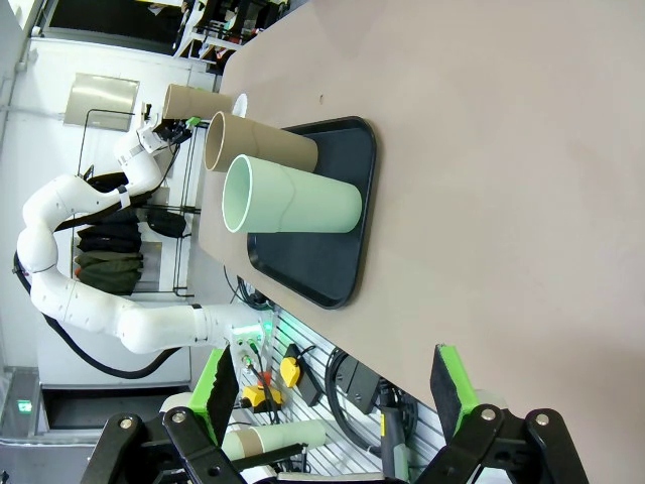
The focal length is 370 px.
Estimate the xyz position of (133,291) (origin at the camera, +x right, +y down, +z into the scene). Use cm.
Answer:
(-227.5, 47.0, 397.1)

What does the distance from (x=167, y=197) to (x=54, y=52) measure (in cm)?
227.3

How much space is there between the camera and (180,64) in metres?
3.698

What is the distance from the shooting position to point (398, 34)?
41.2 centimetres

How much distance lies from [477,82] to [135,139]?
886 mm

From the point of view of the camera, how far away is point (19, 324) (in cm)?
328.9

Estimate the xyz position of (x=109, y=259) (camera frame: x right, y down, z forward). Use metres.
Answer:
(-2.339, 0.075, 3.532)

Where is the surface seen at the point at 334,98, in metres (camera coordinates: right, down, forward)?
(0.017, -0.236, 0.525)

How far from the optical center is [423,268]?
0.380 meters

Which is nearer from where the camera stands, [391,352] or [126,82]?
[391,352]

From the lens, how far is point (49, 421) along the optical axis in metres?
3.625

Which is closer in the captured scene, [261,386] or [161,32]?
[261,386]

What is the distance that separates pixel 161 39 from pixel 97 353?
12.727 feet

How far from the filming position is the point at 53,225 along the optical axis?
737 mm

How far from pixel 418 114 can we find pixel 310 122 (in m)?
0.237

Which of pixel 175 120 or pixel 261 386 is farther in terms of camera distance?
pixel 261 386

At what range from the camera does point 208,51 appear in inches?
118.01

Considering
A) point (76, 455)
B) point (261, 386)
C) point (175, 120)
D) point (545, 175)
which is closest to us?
point (545, 175)

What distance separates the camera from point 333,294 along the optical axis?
0.508 metres

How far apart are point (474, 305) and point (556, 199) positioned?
0.127 m

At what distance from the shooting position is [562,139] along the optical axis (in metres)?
0.253

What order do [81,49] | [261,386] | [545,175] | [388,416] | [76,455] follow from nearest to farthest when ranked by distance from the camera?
1. [545,175]
2. [388,416]
3. [261,386]
4. [76,455]
5. [81,49]

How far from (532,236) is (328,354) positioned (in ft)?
1.814
